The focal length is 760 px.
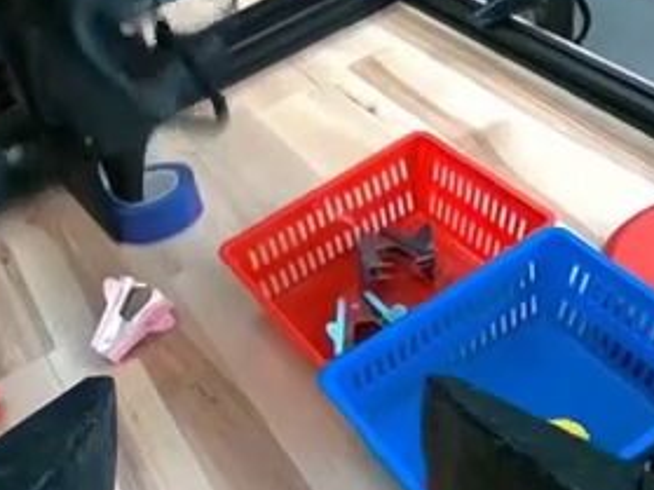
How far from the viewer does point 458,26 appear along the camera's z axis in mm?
674

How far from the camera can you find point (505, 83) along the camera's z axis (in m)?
0.612

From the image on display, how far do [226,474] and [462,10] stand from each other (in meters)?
0.448

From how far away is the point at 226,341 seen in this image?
1.543ft

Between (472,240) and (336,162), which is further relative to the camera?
(336,162)

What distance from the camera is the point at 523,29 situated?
0.631 metres

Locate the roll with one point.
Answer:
[146, 205]

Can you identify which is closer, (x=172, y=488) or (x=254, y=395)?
(x=172, y=488)

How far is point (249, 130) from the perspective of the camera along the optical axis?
0.620 m

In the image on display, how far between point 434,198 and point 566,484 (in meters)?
0.432

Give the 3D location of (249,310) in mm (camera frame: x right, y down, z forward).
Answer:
(-51, 42, 486)

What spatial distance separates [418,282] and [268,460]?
14.1cm

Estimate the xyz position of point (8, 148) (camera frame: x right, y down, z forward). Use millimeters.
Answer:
(-261, -79, 591)

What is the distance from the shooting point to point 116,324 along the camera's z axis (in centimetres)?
47.2

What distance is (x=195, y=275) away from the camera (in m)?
0.514

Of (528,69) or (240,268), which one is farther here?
(528,69)

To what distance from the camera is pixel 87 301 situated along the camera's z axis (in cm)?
51.2

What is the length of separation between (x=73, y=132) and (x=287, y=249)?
14.6cm
